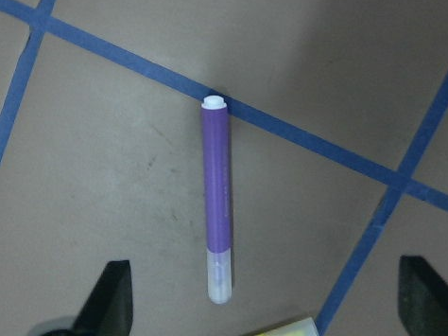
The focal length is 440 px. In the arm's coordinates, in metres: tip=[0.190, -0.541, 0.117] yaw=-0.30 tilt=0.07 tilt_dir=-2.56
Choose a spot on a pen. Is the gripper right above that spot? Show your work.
Pen: pixel (214, 113)
Spot straight below the gripper: (257, 169)
Error right in the image ≈ -0.026 m
Error up in the image ≈ 0.039 m
Image right, in the arm's axes = (cos(yaw), sin(yaw)) = (cos(-0.30), sin(-0.30)) = (0.955, -0.296)
Image up, in the arm's axes = (-sin(yaw), cos(yaw)) = (0.296, 0.955)
Move = error right · image right + error up · image up = -0.026 · (0.955, -0.296) + 0.039 · (0.296, 0.955) = (-0.013, 0.045) m
Target = tip + move = (0.190, -0.541) + (-0.013, 0.045) = (0.177, -0.496) m
Length of the move = √((-0.013)² + 0.045²) = 0.047 m
Lined up (within 0.02 m)? 0.047 ≥ 0.02, so no
